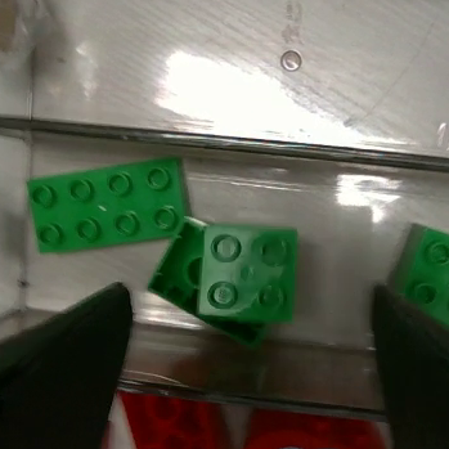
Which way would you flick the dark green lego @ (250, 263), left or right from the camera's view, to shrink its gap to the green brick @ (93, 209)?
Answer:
left
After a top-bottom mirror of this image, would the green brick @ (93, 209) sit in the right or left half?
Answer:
left
